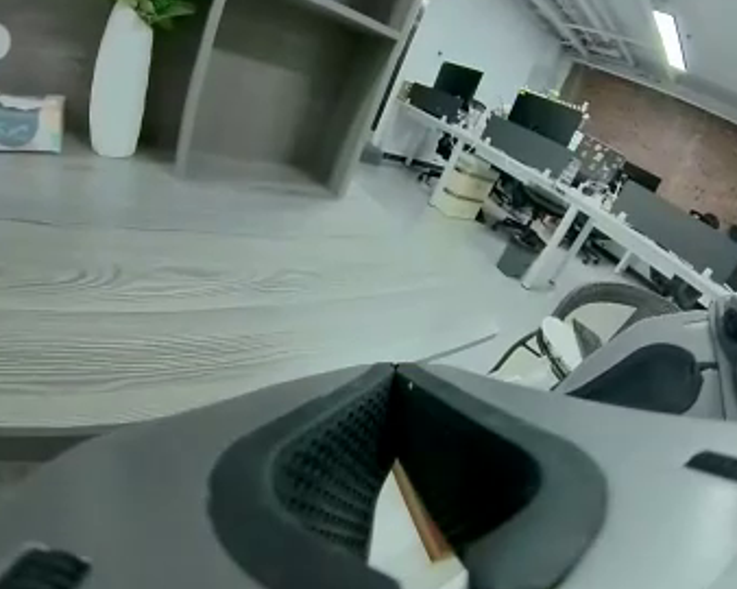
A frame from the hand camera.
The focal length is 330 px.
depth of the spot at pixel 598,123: 3681 mm
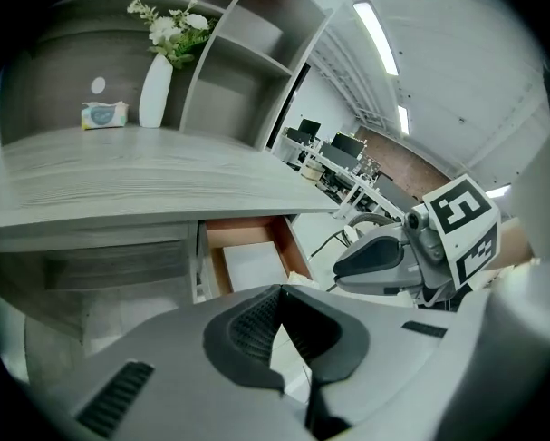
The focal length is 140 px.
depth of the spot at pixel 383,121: 2873 mm
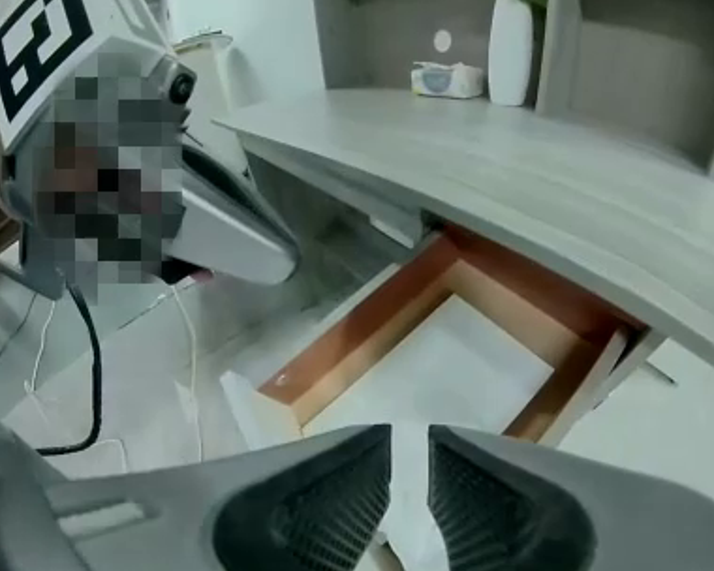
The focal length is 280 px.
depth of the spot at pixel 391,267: 258 mm
